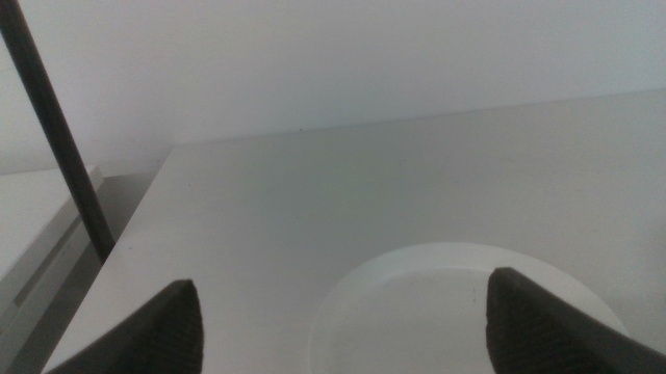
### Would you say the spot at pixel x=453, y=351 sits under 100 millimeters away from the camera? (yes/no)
no

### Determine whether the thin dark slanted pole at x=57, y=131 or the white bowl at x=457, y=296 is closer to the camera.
Looks like the white bowl.

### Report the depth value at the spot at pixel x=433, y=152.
That's 557 millimeters.

